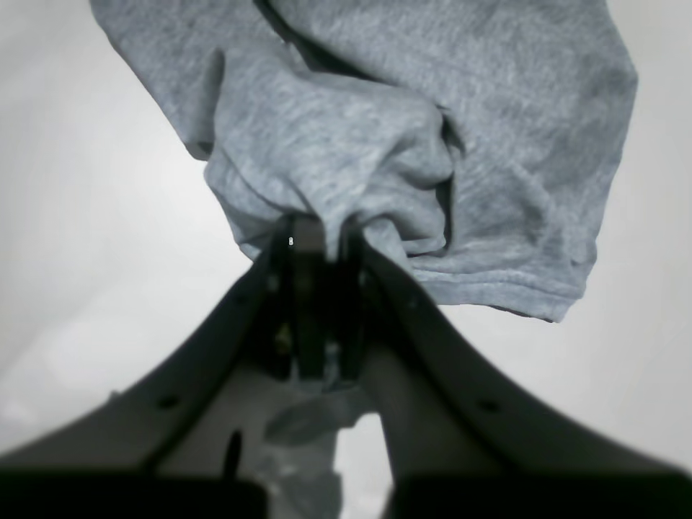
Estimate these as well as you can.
est. distance pixel (518, 367) to pixel (37, 56) (metres):
0.298
closer: pixel (630, 410) or pixel (88, 155):
pixel (88, 155)
deeper of pixel (153, 294) and pixel (518, 367):
pixel (518, 367)
estimated depth of pixel (37, 56) (metres):
0.177
pixel (32, 162) camera depth (metres):
0.181
straight-line distance pixel (204, 216) to pixel (88, 155) (metres):
0.062
range pixel (630, 410) to pixel (153, 294) (metres):
0.295
depth of pixel (204, 216) (metres):
0.201
